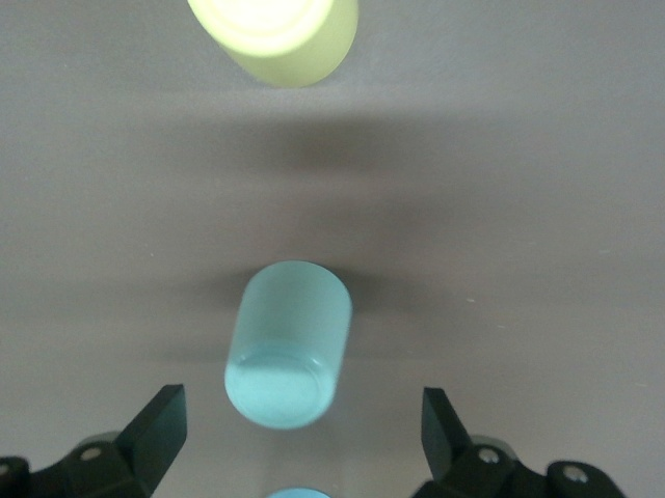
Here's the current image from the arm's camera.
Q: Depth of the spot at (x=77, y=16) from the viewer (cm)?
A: Somewhere near 21.5 centimetres.
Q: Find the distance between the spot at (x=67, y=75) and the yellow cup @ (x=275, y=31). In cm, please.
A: Just about 15.4 centimetres.
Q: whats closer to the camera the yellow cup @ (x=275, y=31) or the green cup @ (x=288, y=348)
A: I'd say the yellow cup.
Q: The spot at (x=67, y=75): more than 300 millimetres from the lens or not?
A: No.
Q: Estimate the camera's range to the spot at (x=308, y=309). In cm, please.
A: The depth is 22.5 centimetres.
